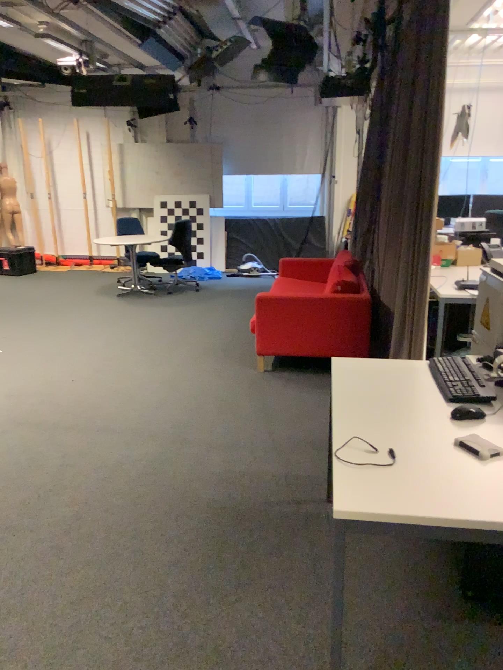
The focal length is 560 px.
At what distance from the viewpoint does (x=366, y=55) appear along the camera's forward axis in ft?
11.9

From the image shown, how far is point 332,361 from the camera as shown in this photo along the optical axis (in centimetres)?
245

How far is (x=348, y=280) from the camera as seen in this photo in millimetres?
4348

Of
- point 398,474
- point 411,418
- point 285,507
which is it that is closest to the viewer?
point 398,474

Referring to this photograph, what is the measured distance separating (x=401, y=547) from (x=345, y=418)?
80 cm

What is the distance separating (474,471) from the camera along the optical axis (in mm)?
1539

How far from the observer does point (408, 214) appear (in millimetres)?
3578

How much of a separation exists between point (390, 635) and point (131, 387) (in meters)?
2.67

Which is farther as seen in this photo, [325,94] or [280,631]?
[325,94]

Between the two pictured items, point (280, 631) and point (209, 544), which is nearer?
point (280, 631)

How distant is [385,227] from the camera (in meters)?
4.00

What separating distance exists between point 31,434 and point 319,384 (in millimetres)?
2043

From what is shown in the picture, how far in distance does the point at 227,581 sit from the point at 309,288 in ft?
8.84

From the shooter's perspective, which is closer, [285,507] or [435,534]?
[435,534]

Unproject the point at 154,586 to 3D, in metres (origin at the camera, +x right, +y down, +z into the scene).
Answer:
(-0.37, 0.99, 2.12)

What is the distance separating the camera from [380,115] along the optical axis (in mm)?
3725

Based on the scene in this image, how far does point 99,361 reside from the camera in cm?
464

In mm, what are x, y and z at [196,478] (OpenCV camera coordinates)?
(-280, 787, 2885)

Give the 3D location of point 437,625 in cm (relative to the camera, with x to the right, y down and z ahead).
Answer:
(66, 105, 195)

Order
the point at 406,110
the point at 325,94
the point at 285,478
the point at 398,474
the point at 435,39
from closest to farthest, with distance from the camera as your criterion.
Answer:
the point at 398,474 < the point at 285,478 < the point at 435,39 < the point at 406,110 < the point at 325,94

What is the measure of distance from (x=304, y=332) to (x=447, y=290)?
1.10 m

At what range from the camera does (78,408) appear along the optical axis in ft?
12.4

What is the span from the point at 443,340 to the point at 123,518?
2.74 metres
